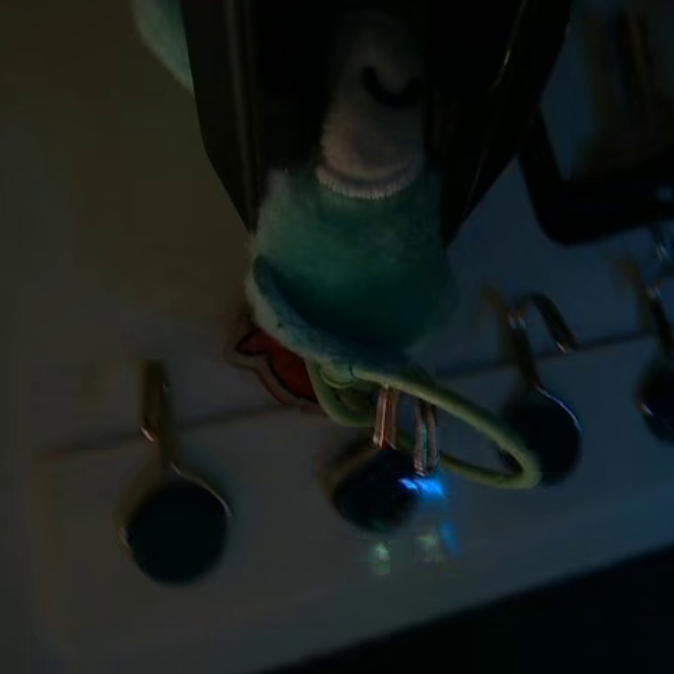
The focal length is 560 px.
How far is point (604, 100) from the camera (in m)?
0.139
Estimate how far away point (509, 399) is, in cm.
12.9
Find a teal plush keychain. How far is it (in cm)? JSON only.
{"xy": [348, 284], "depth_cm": 7.4}
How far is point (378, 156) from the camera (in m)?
0.064
